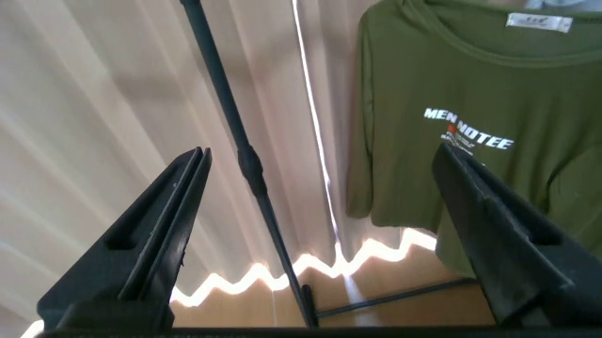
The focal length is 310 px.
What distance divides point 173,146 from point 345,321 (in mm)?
790

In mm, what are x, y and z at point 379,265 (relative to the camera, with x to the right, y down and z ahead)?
(308, 365, 1149)

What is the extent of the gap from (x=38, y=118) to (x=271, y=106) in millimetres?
468

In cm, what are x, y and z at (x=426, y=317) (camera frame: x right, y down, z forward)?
(42.2, 49.0, 99.6)

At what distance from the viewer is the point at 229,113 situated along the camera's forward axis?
42.8 cm

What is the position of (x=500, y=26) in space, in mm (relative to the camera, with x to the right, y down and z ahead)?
(223, -155, 335)

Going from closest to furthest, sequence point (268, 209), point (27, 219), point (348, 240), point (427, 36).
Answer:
point (427, 36) → point (268, 209) → point (27, 219) → point (348, 240)

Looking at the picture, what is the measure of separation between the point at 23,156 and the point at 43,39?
29.7 cm

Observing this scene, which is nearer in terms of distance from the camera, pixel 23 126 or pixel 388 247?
pixel 23 126

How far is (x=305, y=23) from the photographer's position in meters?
0.565

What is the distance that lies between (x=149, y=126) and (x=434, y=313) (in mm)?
1015

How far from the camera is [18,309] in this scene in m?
1.107

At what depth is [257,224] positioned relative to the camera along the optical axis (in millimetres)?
932

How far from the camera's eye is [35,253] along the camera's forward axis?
2.985ft

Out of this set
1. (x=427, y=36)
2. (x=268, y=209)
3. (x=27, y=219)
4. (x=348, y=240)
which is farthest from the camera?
(x=348, y=240)

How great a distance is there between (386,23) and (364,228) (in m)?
0.756

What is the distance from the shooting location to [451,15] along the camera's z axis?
358 mm

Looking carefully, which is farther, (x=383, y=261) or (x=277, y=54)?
(x=383, y=261)

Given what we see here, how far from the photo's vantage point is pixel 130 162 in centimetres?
72.1

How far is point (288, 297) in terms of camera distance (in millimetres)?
1118

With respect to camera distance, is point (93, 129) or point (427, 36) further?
point (93, 129)

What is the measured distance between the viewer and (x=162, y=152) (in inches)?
28.03

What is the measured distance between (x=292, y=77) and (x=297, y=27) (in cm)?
10.0
